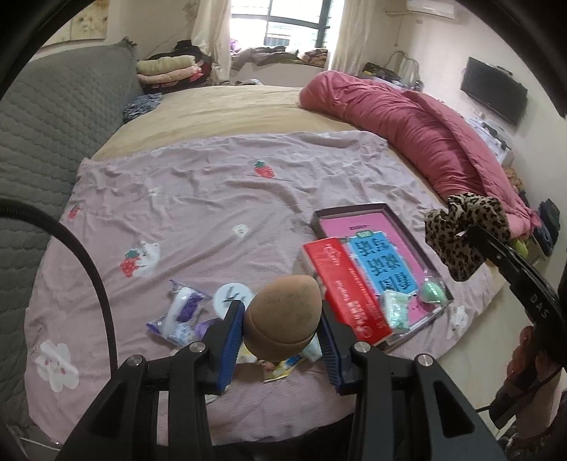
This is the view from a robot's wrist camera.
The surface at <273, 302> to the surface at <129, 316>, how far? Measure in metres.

0.327

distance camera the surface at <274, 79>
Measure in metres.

2.258

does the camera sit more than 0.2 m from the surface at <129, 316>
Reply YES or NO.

YES

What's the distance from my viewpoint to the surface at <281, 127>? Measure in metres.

0.819

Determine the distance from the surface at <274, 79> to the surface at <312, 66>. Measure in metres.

0.594

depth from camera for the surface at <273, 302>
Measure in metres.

0.098

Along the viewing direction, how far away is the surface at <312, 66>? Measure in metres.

2.218

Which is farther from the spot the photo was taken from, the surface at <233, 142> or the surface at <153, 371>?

surface at <233, 142>

